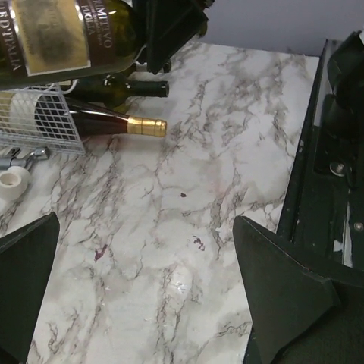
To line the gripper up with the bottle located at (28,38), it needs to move 4.2 in left.
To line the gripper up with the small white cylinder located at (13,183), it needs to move 8.5 in left.
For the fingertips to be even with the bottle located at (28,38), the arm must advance 7.2 in.
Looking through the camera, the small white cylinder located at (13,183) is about 17.8 in away.
